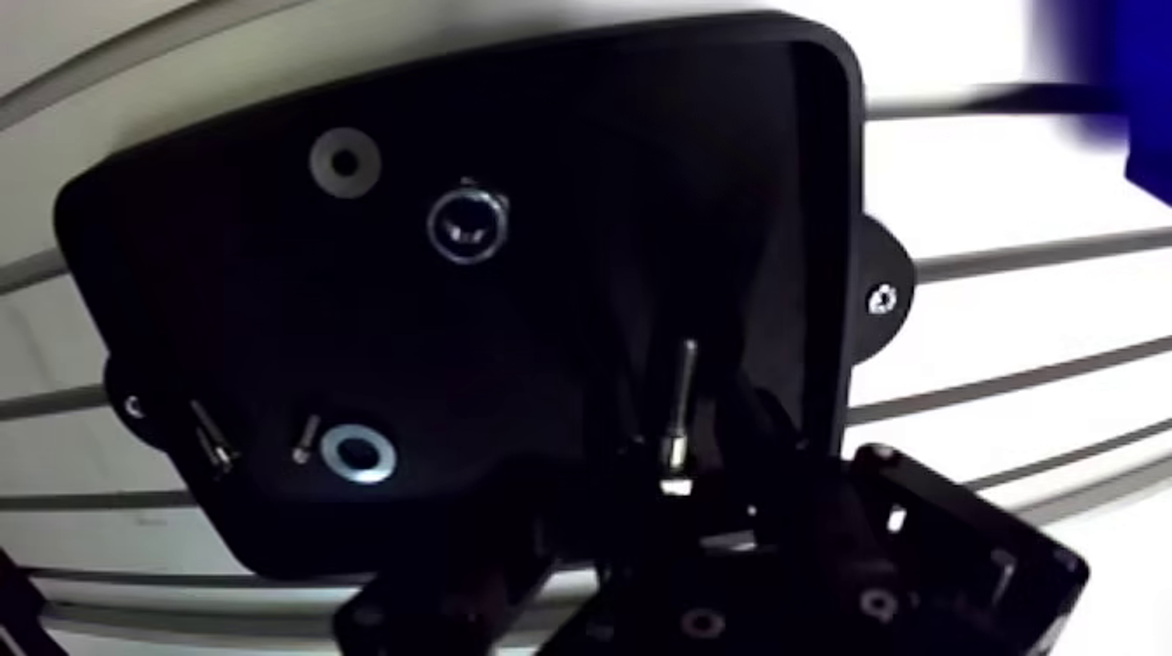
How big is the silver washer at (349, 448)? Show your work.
Real size ≈ 2.4 cm
Endpoints: (323, 435), (393, 471)
Size in pixels = √((393 - 323)² + (471 - 435)²) = 79 px
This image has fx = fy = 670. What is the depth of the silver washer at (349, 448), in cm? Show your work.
Distance from the camera = focal length · real size / size in pixels = 670 · 2.4 / 79 = 20.4 cm
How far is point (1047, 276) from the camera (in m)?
0.171
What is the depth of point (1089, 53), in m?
0.132
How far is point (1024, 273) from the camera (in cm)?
17.1
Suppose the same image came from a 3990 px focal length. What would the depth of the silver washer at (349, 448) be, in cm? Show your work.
Distance from the camera = focal length · real size / size in pixels = 3990 · 2.4 / 79 = 121.2 cm
